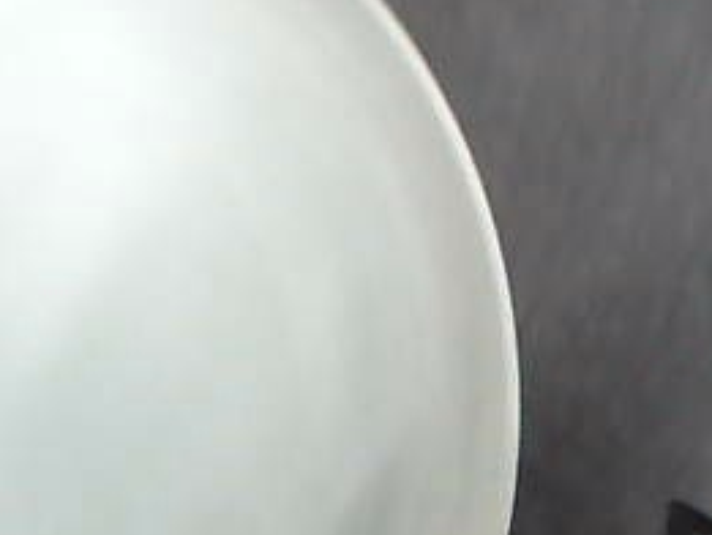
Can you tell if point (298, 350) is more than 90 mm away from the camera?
yes
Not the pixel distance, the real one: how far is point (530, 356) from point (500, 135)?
Around 38 mm.
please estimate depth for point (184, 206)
222 mm.
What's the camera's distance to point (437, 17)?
The camera is 216 mm from point (437, 17).
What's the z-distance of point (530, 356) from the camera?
Maybe 212 mm.
